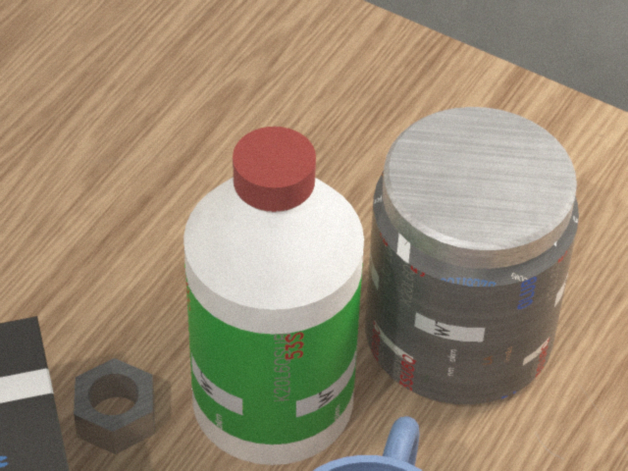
So how far is point (130, 380) from the bottle at (273, 303), in cm?
11.3 centimeters.
how far away is the jar at (469, 254) from the camera in this shot
Use cm.
68.0 centimeters.
What's the distance to the bottle at (273, 303) from the camera position, in cm?
65.5 centimeters.
How much distance separates the camera from point (166, 74), in cm?
88.0 centimeters.
Depth of the nut at (107, 387) from the viewer, in cm?
74.8 centimeters.
